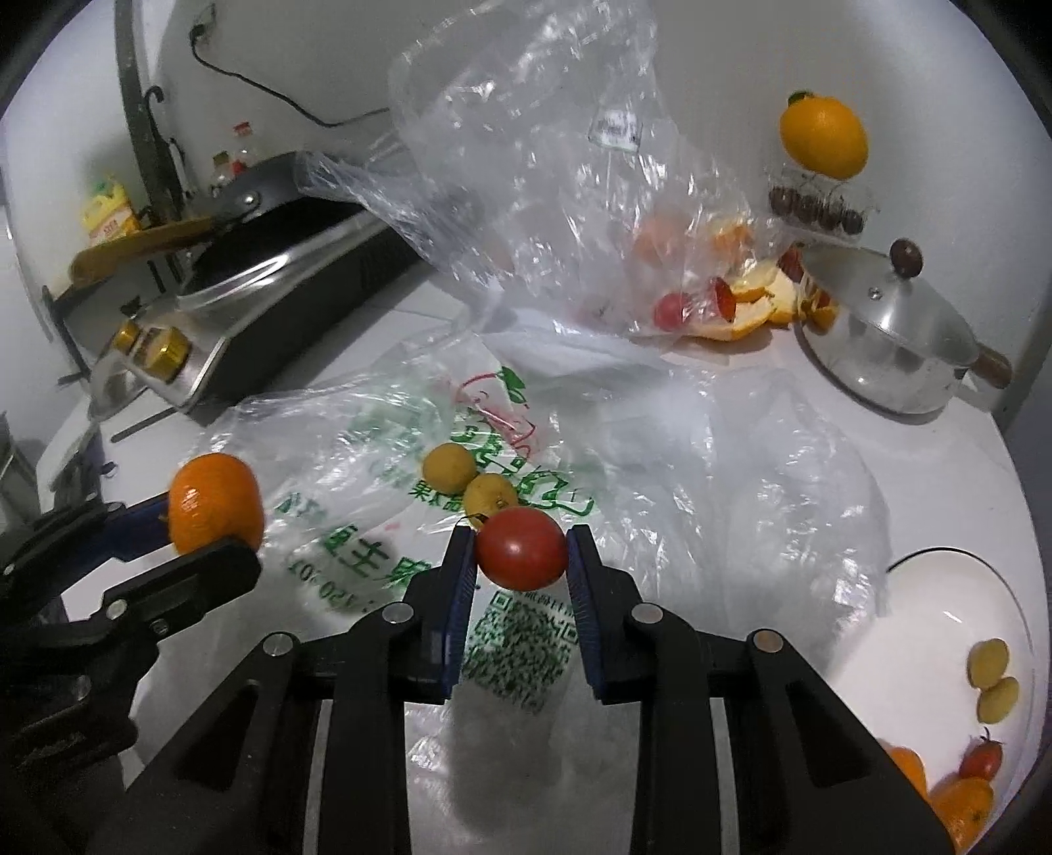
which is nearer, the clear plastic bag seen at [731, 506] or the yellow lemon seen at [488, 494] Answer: I'd say the clear plastic bag.
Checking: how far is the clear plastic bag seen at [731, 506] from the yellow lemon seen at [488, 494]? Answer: Around 10.3 cm.
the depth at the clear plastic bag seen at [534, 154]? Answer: Depth: 21.4 cm.
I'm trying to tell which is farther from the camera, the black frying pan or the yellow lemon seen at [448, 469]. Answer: The black frying pan lies farther out.
